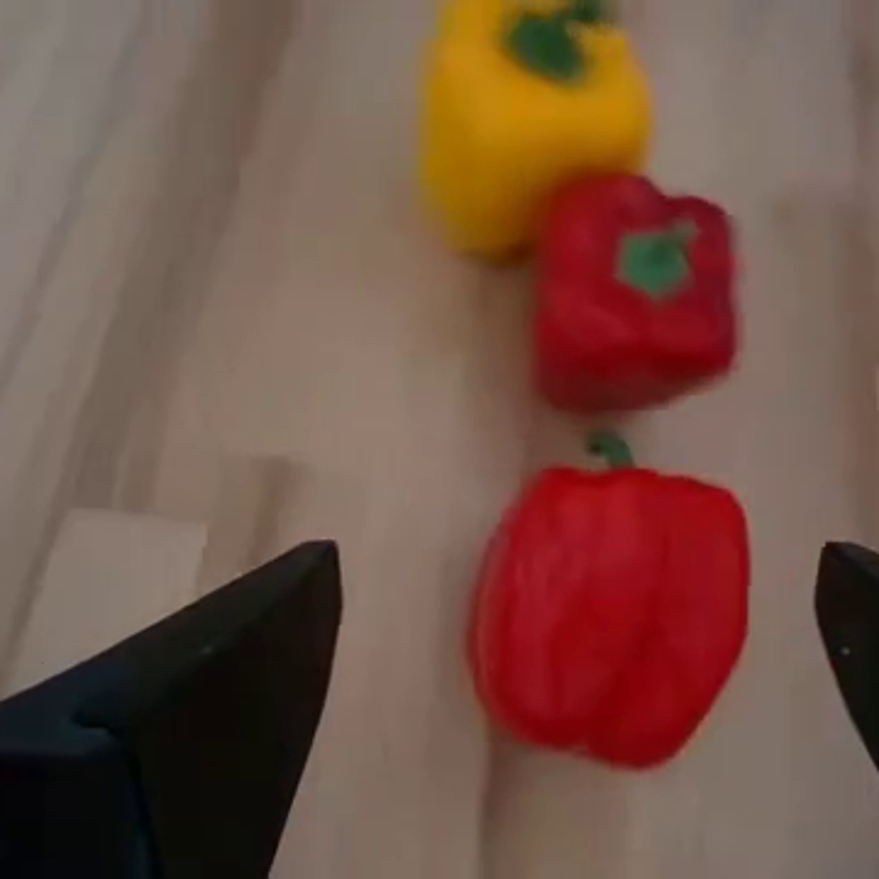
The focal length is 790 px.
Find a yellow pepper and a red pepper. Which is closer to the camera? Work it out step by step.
Yellow pepper: at (538, 89), depth ≈ 22.6 cm
Red pepper: at (606, 631), depth ≈ 18.8 cm
Compare the depths: 18.8 < 22.6
Answer: red pepper
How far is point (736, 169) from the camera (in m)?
0.331
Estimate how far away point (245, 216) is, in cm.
27.5
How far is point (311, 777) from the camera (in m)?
0.224
